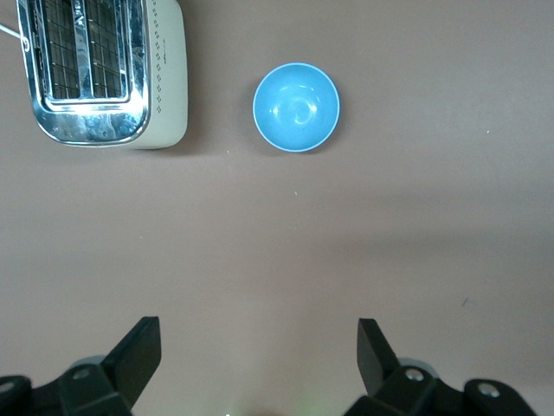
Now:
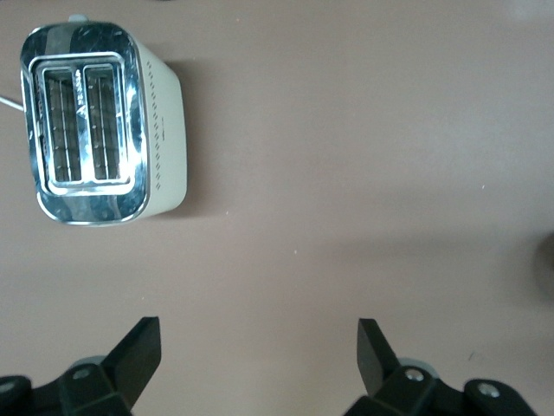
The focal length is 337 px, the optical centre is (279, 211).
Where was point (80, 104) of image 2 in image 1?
[78, 14]
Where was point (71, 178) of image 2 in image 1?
[68, 97]
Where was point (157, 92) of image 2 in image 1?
[158, 9]
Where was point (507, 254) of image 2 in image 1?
[506, 203]
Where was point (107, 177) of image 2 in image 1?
[106, 96]
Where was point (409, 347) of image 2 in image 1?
[404, 293]
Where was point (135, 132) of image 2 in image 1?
[136, 47]
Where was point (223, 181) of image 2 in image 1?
[224, 119]
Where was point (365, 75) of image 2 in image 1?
[373, 12]
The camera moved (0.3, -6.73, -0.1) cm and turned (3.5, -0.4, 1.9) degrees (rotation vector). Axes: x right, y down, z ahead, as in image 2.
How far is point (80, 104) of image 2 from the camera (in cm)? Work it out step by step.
Match in image 1: (78, 14)
Lens distortion: small
With the camera's turn undone = (78, 14) rotated by (-3.5, 0.4, -1.9) degrees = (82, 48)
Shift in y = 48 - 104 = -56 px
Pixels from centre = 48 - 211 = -163 px
Depth = (focal length × move down - pixels from centre × move ahead) / shift = (337 × (-6.73) - (-163) × (-0.1)) / (-56) = (-2268.01 - 16.3) / (-56) = -2284.31 / (-56) = 40.8 cm
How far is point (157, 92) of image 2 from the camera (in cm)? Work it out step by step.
Match in image 1: (158, 9)
Lens distortion: small
With the camera's turn undone = (158, 9) rotated by (-3.5, 0.4, -1.9) degrees = (159, 40)
Shift in y = 40 - 92 = -52 px
Pixels from centre = 40 - 211 = -171 px
Depth = (focal length × move down - pixels from centre × move ahead) / shift = (337 × (-6.73) - (-171) × (-0.1)) / (-52) = (-2268.01 - 17.1) / (-52) = -2285.11 / (-52) = 43.9 cm
